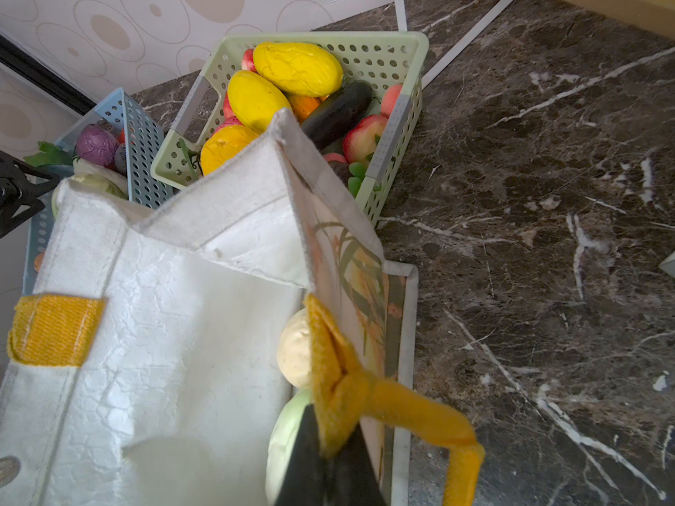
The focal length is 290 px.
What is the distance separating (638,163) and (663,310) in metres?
0.12

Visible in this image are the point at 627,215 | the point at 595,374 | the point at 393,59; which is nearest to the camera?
the point at 595,374

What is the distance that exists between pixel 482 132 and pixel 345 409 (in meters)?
0.33

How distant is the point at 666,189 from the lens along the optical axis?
9.68 inches

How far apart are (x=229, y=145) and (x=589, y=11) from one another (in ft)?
1.29

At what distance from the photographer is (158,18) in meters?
0.48

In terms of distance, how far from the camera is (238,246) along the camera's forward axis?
0.544 feet

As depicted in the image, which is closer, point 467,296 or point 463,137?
point 467,296

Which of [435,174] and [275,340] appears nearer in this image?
[275,340]

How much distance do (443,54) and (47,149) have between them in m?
0.62

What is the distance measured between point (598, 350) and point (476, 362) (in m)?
0.09

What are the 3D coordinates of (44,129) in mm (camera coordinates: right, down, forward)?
(-614, -243, 599)

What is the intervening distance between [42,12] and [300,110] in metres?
0.52

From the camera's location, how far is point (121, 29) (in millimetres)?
498

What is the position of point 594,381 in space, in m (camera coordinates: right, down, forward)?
(0.197, 0.092, 0.228)

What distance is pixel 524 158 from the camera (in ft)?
0.96

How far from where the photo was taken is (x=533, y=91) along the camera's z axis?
1.014 feet

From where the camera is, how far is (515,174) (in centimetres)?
29.2

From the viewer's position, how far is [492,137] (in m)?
0.31

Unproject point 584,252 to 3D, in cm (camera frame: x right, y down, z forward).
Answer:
(21.0, -0.1, 25.4)

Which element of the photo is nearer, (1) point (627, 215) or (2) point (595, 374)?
(2) point (595, 374)

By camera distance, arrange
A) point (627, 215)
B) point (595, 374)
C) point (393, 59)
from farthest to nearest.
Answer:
point (393, 59) > point (627, 215) > point (595, 374)

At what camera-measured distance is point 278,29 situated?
1.573 feet
